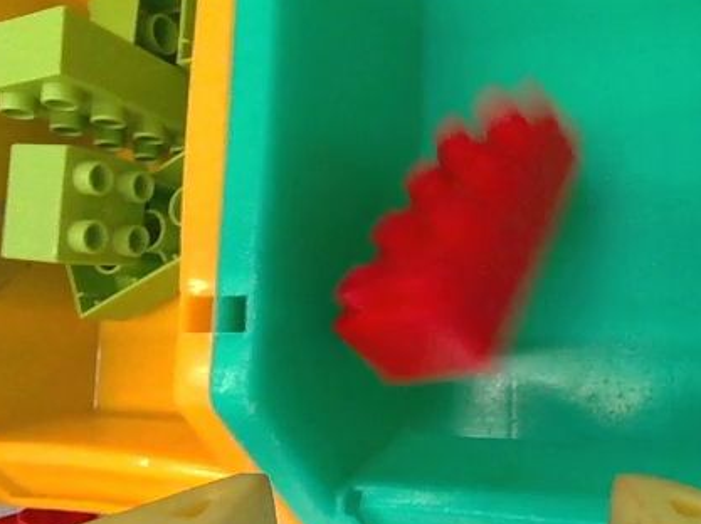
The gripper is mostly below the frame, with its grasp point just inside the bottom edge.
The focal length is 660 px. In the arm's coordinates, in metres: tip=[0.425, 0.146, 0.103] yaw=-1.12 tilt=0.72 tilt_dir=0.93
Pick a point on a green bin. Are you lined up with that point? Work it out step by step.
Green bin: at (321, 68)
Where the gripper would land if lowered straight down: (543, 457)
Gap right in the image ≈ -0.038 m
Gap up in the image ≈ 0.085 m
Image right, in the arm's axes = (cos(yaw), sin(yaw)) = (cos(-1.12), sin(-1.12)) = (0.436, -0.900)
Image up, in the arm's axes = (-sin(yaw), cos(yaw)) = (0.900, 0.436)
Move = gap right · image right + gap up · image up = -0.038 · (0.436, -0.900) + 0.085 · (0.900, 0.436) = (0.060, 0.071) m
Goal = tip + move = (0.425, 0.146) + (0.060, 0.071) = (0.485, 0.217) m
Length of the move = √(0.060² + 0.071²) = 0.093 m
Lined up (within 0.02 m)? 0.093 ≥ 0.02, so no
